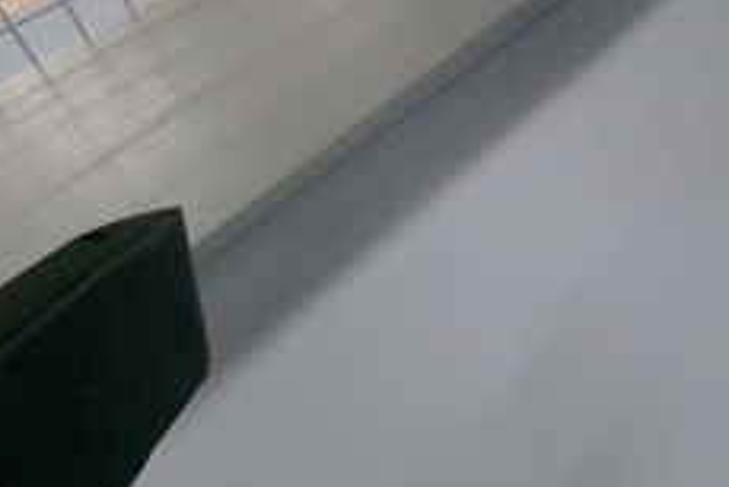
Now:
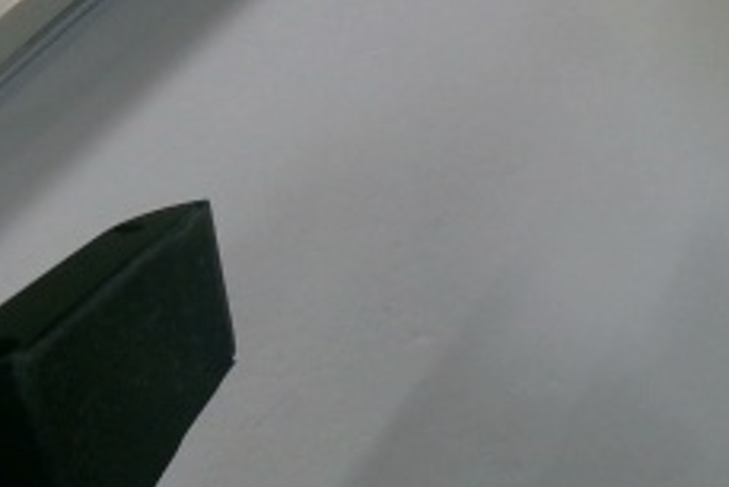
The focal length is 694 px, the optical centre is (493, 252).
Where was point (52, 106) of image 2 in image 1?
hidden
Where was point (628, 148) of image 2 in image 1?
[631, 454]
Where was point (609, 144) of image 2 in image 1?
[617, 449]
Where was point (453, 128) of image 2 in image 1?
[494, 423]
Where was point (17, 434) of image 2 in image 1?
on the gripper
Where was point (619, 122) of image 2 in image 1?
[624, 430]
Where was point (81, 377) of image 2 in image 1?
on the gripper
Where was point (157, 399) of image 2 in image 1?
on the gripper
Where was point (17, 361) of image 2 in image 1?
on the gripper
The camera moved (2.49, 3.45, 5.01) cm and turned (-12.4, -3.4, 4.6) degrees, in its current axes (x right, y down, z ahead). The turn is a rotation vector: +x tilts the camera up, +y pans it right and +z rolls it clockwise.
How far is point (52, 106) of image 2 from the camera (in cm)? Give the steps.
Match in image 1: hidden, so can't triangulate
Depth by eye ≈ 18.6 cm
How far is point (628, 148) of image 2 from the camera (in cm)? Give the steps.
Match in image 1: (631, 454)
Lens distortion: small
Corrected for the turn = (631, 454) rotated by (12.4, 3.4, -4.6) degrees = (678, 287)
Shift in y = 287 − 148 = 139 px
Pixels from centre = 287 − 252 = 35 px
Depth = (focal length × move down − pixels from centre × move ahead) / shift = (694 × 3.45 − 35 × 5.01) / 139 = (2394.3 − 175.35) / 139 = 2218.95 / 139 = 16.0 cm
